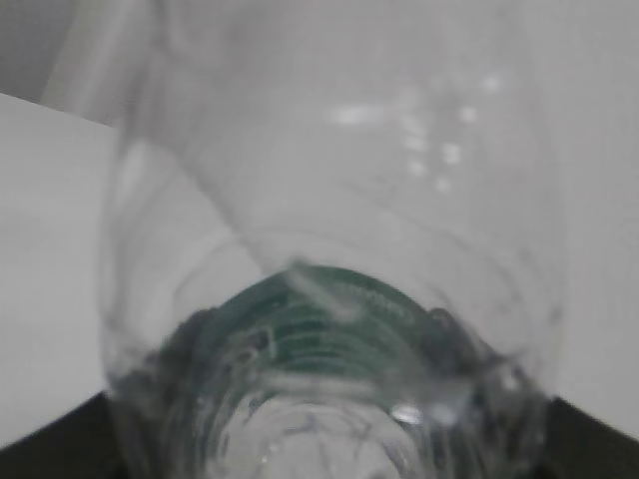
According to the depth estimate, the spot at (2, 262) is 0.361 m from the camera.
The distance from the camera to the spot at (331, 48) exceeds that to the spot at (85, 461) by 0.301 m.
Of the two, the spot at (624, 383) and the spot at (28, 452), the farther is the spot at (624, 383).
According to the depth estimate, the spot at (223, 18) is 0.359 m from the camera.
